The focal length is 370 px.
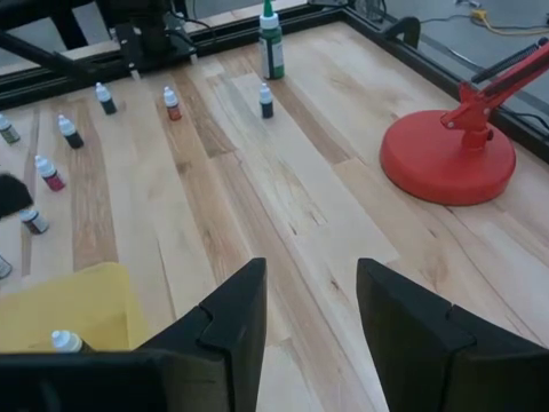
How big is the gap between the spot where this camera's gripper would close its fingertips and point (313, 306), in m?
0.238

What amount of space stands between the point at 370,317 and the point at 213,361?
5.3 centimetres

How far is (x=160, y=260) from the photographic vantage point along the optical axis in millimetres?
385

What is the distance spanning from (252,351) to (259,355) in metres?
0.011

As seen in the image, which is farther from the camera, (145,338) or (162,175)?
(162,175)

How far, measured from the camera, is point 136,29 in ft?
2.290

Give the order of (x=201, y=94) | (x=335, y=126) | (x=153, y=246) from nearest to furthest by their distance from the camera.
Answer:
1. (x=153, y=246)
2. (x=335, y=126)
3. (x=201, y=94)

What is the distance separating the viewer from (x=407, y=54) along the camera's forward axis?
0.605m

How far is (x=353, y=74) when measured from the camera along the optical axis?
0.602m

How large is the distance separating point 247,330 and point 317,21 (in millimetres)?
778

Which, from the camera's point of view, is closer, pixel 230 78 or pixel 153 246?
pixel 153 246

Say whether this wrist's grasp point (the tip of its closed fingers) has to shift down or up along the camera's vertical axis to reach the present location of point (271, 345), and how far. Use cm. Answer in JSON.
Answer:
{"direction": "down", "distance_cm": 9.9}

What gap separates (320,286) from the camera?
13.69 inches

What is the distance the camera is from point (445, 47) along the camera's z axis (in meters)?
2.487

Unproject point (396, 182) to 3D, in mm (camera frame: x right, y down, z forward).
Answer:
(139, -27, 424)

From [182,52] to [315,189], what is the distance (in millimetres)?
400

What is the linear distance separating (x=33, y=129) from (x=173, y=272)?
1.263 ft

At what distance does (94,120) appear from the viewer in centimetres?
57.7

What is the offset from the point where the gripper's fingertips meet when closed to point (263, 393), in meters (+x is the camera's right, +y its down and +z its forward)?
(-0.020, 0.127, 0.180)

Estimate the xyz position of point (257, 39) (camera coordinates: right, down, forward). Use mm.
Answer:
(-32, -320, 716)

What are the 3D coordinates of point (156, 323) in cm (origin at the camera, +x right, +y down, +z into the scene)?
(-10.7, 10.7, 33.7)

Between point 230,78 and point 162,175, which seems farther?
point 230,78

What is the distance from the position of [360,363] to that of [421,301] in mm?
249

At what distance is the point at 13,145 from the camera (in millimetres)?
550

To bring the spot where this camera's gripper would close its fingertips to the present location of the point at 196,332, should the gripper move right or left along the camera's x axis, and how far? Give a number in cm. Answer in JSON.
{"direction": "left", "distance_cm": 2.5}

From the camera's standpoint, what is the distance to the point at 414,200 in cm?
40.9

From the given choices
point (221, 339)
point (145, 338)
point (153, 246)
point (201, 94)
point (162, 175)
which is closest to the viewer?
point (221, 339)
